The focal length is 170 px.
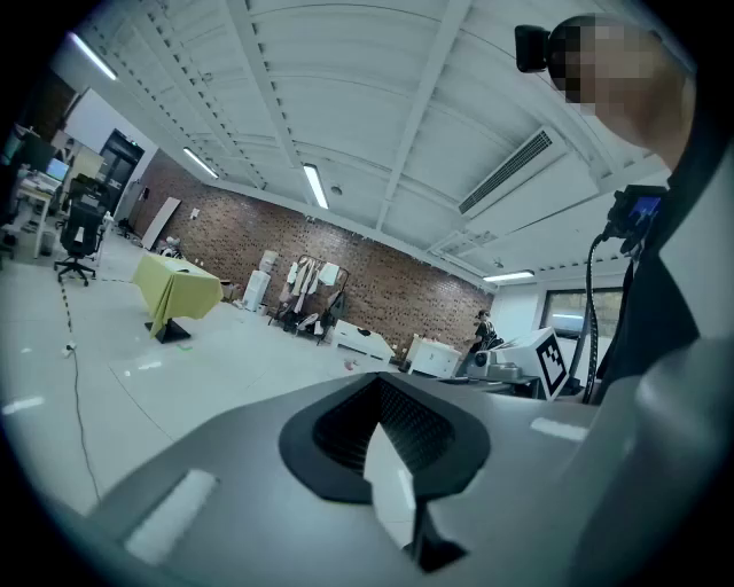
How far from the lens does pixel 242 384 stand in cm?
123.5

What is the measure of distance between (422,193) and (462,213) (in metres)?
0.72

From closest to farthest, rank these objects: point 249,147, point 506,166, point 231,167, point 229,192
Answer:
point 506,166, point 249,147, point 231,167, point 229,192

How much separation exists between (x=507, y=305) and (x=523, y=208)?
121.51 inches

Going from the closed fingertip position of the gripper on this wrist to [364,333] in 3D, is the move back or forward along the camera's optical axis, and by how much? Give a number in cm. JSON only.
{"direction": "forward", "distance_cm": 185.1}

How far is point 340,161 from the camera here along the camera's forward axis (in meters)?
2.27

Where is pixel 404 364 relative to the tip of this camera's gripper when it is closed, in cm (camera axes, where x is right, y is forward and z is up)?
(68.2, 358.0, -160.0)

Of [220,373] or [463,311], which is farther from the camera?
[463,311]

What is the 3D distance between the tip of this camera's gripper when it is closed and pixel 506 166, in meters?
1.95

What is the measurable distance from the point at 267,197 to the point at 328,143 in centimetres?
263.2

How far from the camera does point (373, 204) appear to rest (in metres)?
3.26

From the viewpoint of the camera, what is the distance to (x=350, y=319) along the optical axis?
147.57 inches

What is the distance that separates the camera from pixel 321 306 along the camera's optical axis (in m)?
3.69

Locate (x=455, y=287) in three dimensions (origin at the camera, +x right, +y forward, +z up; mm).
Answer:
(2026, 4041, 80)

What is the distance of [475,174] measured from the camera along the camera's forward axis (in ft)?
5.37

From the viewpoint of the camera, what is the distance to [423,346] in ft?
11.22

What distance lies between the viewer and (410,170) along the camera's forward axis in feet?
6.61

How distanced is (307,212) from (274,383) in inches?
141.77

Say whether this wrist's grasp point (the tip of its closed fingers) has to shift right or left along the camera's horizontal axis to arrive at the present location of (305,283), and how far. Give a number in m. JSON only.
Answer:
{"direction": "left", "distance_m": 1.256}

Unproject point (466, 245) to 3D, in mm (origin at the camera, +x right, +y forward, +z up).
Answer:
(1903, 3271, 917)

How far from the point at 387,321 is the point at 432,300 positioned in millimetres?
1189

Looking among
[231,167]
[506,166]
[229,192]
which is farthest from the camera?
[229,192]

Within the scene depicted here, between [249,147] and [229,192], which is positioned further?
[229,192]

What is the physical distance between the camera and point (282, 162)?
2641 millimetres

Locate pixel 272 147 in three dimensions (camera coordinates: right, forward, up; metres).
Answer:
(-1.749, 2.246, 2.484)

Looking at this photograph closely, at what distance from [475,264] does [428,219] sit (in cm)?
164.5

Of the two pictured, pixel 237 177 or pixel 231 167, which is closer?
pixel 231 167
